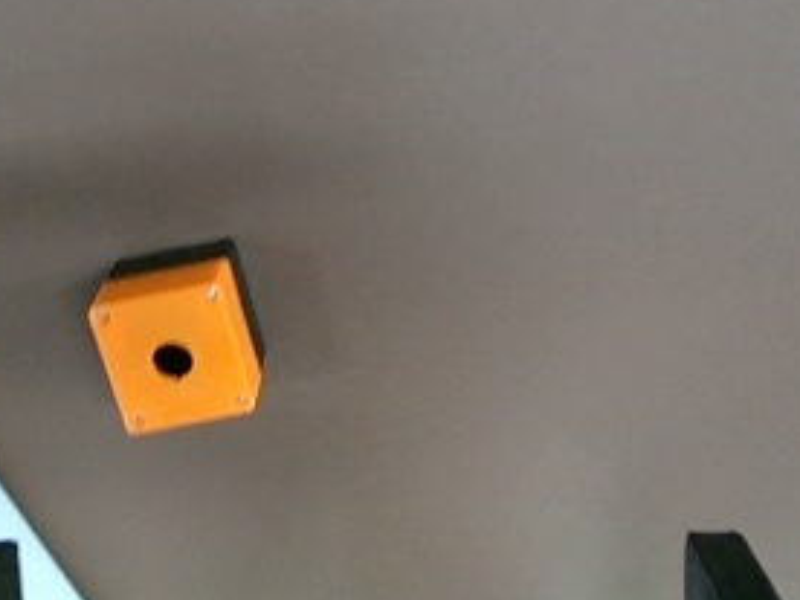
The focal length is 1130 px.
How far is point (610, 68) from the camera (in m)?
0.614
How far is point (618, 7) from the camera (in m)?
0.604
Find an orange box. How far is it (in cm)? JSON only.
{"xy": [175, 328], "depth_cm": 58.9}
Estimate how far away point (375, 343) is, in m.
0.664
